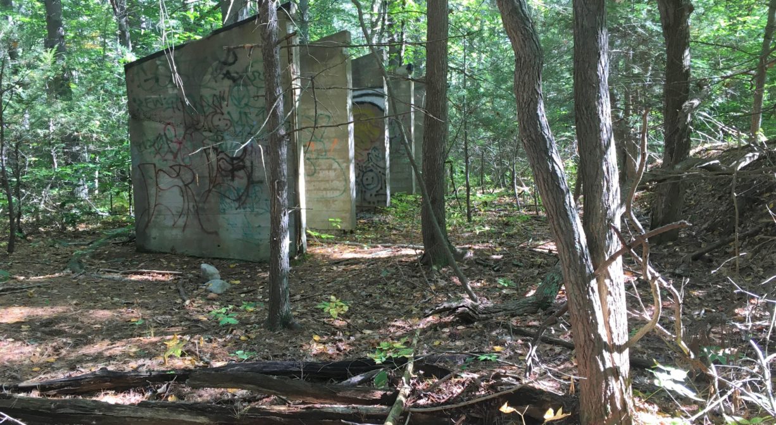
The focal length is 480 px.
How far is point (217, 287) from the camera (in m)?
6.883
